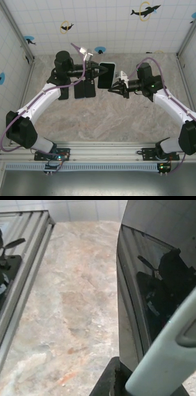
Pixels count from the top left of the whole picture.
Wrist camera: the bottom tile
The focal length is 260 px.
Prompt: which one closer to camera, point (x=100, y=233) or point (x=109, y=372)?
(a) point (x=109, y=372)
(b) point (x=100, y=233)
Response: a

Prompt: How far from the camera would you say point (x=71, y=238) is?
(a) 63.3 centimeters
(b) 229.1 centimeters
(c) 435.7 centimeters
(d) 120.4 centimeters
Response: a

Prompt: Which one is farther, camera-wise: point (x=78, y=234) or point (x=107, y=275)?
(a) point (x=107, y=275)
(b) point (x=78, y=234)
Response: b

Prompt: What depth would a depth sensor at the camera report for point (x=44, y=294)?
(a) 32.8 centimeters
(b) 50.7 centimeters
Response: b

